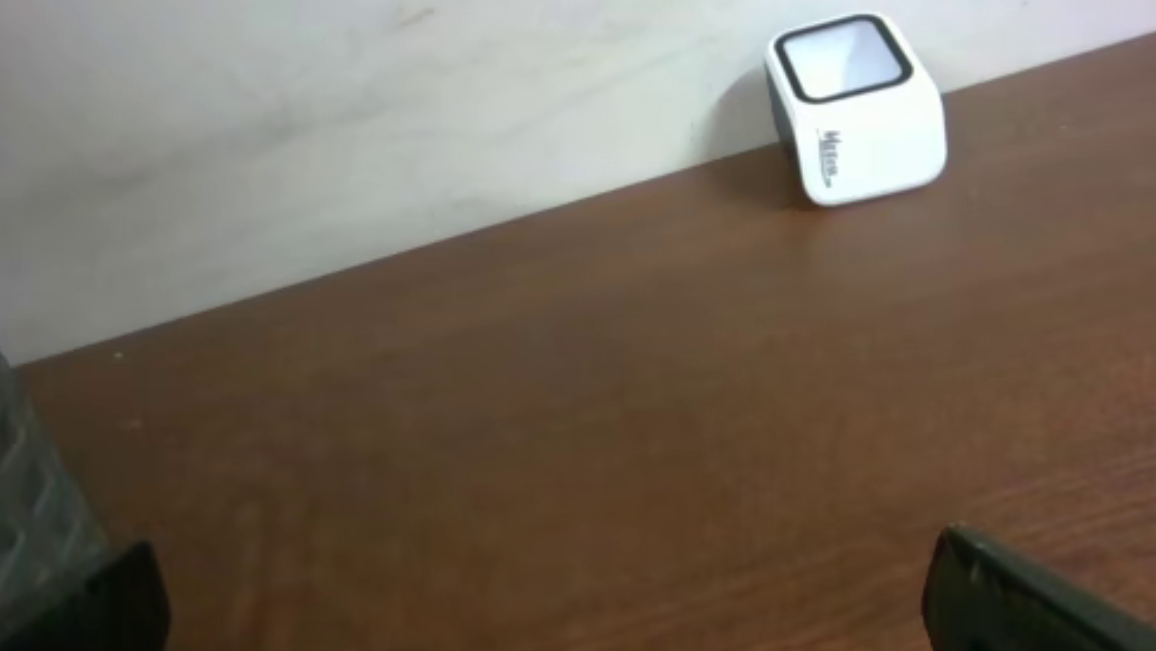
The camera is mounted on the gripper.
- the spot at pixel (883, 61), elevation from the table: 6.1 cm
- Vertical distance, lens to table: 24.4 cm
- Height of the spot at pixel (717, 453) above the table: 0.0 cm
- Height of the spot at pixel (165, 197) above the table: 9.6 cm
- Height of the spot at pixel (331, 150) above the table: 9.2 cm
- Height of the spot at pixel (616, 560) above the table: 0.0 cm
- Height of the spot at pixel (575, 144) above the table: 3.9 cm
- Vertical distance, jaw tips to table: 16.9 cm
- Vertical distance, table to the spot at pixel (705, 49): 8.1 cm
